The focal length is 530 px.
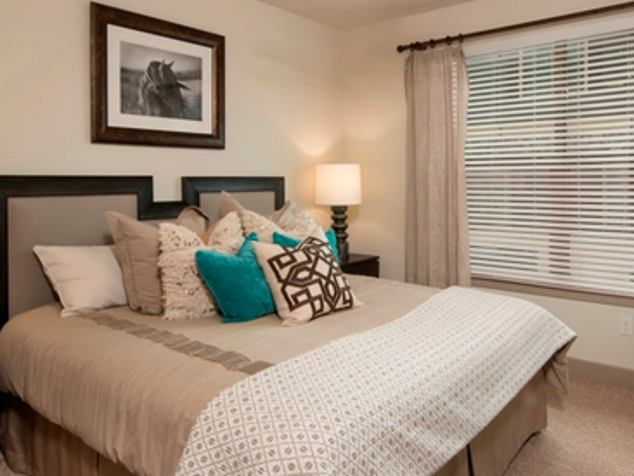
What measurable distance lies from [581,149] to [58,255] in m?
3.14

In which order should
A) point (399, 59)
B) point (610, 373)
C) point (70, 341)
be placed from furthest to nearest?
point (399, 59), point (610, 373), point (70, 341)

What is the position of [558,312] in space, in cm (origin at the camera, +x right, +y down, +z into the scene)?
(165, 50, 353)

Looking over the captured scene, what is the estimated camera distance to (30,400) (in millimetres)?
2234

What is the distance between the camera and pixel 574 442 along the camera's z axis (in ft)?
8.67

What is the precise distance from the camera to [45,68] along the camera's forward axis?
2.77m

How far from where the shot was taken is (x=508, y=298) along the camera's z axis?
256 centimetres

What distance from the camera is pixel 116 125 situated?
10.0ft

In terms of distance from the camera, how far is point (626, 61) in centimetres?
309

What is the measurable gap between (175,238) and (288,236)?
23.8 inches

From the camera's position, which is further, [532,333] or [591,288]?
[591,288]

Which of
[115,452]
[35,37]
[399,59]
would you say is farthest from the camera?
[399,59]

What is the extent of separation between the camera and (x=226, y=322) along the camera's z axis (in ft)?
7.58

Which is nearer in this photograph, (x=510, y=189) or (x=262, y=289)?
(x=262, y=289)

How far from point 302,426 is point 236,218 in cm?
164

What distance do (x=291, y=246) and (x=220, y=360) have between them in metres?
0.98

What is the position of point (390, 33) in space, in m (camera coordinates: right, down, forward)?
(0.61, -1.68, 4.16)

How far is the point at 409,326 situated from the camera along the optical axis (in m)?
2.13

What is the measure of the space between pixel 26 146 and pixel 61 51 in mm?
542

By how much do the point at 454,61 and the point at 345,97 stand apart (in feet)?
3.57

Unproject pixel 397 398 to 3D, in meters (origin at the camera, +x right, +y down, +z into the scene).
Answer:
(0.24, 0.47, 1.58)

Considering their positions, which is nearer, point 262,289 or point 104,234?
point 262,289

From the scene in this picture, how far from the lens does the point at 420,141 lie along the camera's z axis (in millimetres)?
3910
